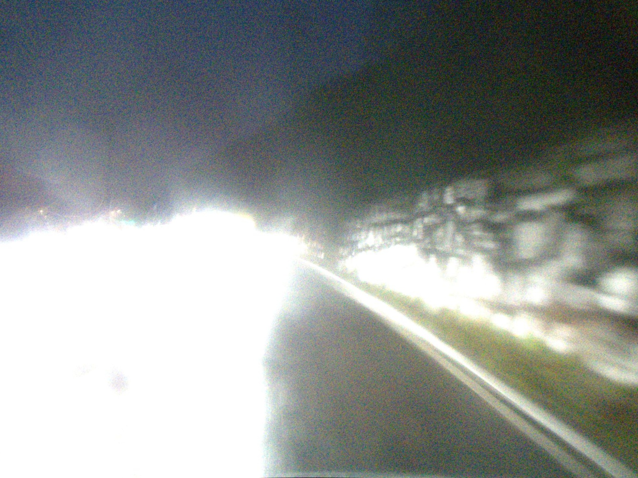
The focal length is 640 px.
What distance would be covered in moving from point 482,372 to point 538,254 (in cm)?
219

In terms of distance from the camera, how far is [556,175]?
8.37m

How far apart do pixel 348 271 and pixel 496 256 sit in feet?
49.9

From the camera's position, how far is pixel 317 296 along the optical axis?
16.9 m

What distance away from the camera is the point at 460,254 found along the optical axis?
12.3 metres

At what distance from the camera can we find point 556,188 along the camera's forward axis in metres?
8.35

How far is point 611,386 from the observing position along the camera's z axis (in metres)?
5.85

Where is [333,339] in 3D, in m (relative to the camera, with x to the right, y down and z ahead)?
(0.23, 1.45, 9.75)

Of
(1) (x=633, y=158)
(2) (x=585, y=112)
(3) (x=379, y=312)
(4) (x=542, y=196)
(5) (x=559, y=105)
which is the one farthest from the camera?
(5) (x=559, y=105)

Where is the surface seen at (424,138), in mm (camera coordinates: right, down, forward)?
(5326, -4852, 32641)

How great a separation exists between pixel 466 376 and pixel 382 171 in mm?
35836

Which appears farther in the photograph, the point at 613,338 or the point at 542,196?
the point at 542,196

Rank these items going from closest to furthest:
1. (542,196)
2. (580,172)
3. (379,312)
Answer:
(580,172) < (542,196) < (379,312)

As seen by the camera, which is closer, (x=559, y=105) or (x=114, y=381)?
(x=114, y=381)

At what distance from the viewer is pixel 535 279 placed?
862cm

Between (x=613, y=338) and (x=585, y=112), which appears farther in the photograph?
(x=585, y=112)

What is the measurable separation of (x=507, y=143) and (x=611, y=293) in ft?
44.1

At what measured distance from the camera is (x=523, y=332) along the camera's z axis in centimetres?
861

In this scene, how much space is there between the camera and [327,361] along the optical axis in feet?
26.5

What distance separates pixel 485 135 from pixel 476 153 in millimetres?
789

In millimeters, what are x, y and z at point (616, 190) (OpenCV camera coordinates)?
(3108, -486, 6769)

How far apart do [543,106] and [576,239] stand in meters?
10.5

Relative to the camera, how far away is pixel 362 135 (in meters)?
44.6
